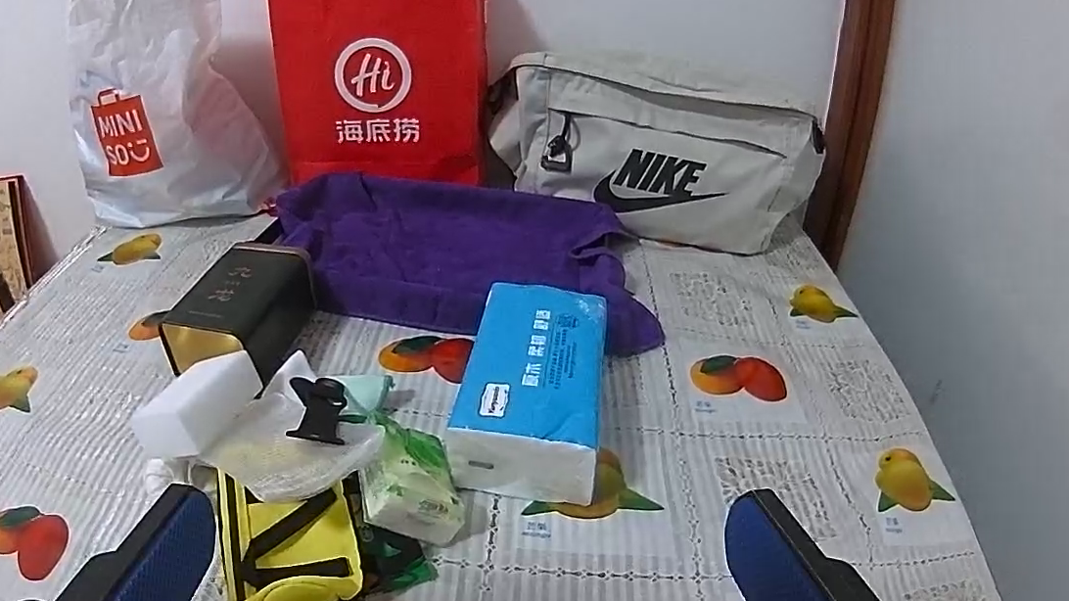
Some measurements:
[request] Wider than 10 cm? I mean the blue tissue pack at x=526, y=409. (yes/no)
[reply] No
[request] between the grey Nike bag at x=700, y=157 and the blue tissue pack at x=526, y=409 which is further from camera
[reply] The grey Nike bag
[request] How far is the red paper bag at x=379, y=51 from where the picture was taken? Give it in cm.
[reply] 59.3 cm
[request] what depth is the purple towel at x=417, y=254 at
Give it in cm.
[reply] 59.6 cm
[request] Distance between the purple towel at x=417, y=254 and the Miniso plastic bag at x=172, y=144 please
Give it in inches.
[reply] 11.7 in
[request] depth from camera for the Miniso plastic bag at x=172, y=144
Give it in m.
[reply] 0.573 m
